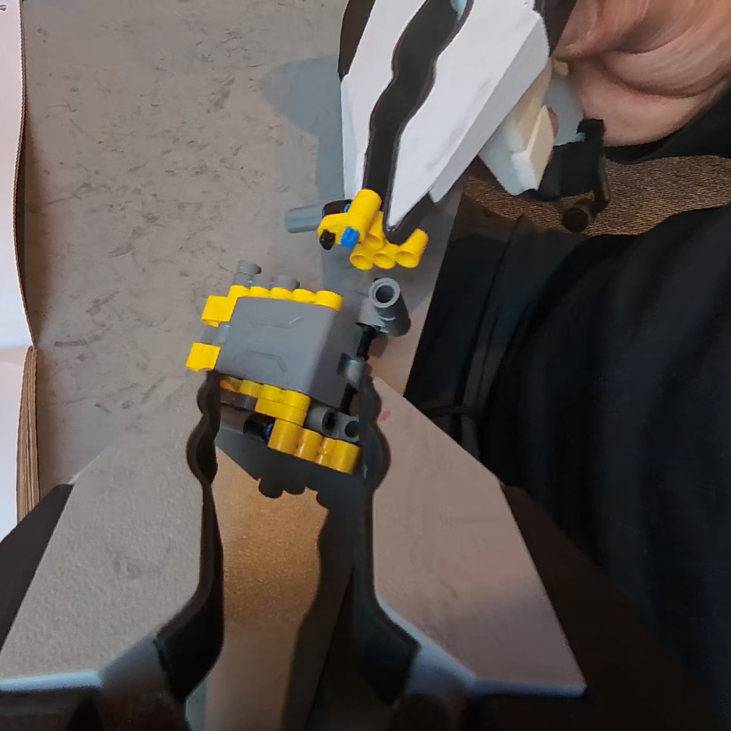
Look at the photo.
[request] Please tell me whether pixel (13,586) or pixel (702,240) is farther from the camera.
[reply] Pixel (702,240) lies farther out.
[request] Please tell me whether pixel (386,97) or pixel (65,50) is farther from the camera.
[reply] Pixel (65,50) lies farther out.
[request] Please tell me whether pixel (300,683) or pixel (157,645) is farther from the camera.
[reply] Pixel (300,683) lies farther out.
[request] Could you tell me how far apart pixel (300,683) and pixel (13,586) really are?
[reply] Estimated: 87 mm.
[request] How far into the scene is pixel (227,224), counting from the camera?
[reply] Looks like 195 mm.
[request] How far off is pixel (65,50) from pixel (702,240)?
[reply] I'd say 273 mm.
